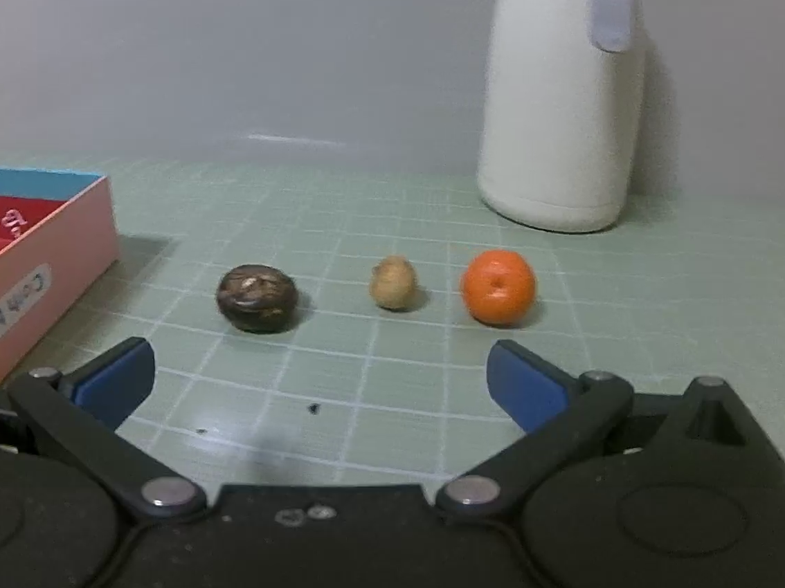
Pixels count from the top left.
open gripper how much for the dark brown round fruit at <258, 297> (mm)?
~40 mm
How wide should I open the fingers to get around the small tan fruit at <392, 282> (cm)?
~3 cm
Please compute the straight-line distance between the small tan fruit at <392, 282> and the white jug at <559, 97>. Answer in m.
~0.18 m
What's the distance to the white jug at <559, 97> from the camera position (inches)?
~12 in
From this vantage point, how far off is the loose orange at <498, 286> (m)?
~0.24 m
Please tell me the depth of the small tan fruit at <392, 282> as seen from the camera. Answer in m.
~0.25 m
